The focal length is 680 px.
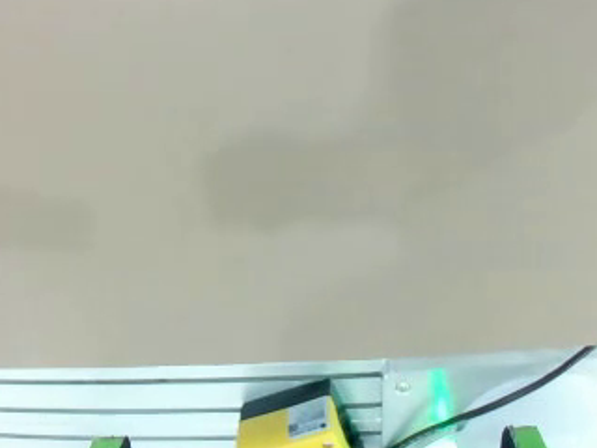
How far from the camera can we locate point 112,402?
499 mm

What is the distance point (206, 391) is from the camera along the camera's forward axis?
492mm

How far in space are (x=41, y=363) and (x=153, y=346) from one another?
6.0 centimetres

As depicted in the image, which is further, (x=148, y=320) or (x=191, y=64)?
(x=148, y=320)

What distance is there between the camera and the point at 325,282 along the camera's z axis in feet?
0.94

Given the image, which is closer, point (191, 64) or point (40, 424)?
point (191, 64)

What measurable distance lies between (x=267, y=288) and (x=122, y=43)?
11.8 centimetres

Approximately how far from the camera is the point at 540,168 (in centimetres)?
25.8

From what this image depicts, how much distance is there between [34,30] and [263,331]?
16.0 centimetres

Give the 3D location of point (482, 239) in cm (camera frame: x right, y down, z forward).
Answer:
(7.6, 0.6, 27.4)

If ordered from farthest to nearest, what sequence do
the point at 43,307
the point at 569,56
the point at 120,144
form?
1. the point at 43,307
2. the point at 120,144
3. the point at 569,56

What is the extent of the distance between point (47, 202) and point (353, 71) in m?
0.13

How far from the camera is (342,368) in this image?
0.48m

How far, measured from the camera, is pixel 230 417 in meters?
0.50

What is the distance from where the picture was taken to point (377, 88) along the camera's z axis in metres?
0.24

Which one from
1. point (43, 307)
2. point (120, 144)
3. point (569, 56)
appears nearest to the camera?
point (569, 56)

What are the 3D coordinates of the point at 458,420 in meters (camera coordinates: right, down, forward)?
(0.112, 0.137, 0.452)

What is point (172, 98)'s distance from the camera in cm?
24.7

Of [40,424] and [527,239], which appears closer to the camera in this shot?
[527,239]

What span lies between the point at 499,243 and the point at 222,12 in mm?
144

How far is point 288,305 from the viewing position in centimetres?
29.1

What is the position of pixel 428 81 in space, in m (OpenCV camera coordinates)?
(0.047, -0.053, 0.243)

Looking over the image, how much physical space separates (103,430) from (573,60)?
44.1cm
